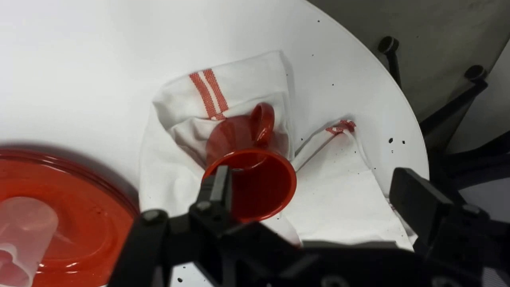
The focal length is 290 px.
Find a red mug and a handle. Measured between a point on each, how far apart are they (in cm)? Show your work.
Red mug: at (243, 146), depth ≈ 26.7 cm
Handle: at (263, 114), depth ≈ 28.0 cm
Offset across the image ≈ 3.6 cm
Depth offset = 28.0 - 26.7 = 1.3 cm
Total distance = sqrt(offset across the image^2 + depth offset^2) = sqrt(3.6^2 + 1.3^2) = 3.8 cm
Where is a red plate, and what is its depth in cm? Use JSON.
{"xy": [96, 211], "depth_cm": 38.6}
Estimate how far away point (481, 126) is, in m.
1.169
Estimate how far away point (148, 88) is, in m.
0.307
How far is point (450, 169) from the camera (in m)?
0.756
